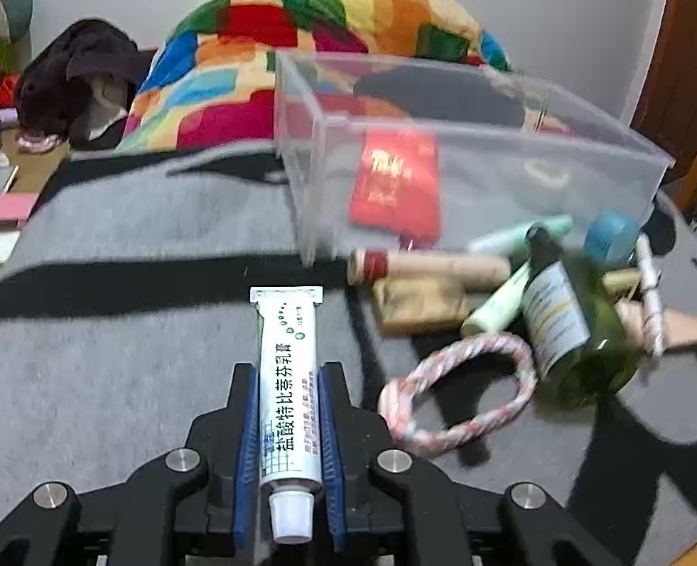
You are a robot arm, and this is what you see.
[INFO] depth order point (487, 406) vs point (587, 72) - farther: point (587, 72)
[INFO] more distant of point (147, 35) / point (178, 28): point (147, 35)
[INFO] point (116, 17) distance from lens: 1.33 metres
